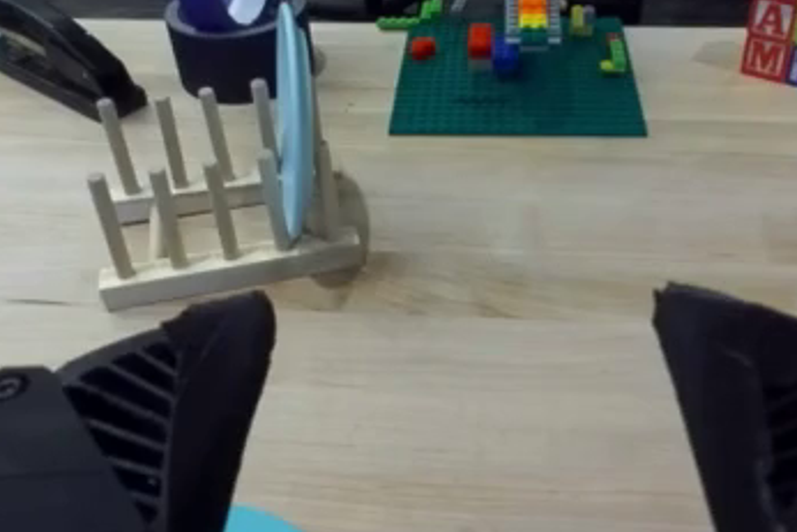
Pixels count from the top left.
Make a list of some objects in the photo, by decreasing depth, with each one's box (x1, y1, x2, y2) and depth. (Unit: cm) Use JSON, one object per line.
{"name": "wooden letter block", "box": [742, 35, 790, 83], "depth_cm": 56.1}
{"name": "green lego baseplate", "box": [389, 18, 647, 136], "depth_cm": 55.3}
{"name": "cyan round plate", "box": [276, 2, 316, 242], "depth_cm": 36.2}

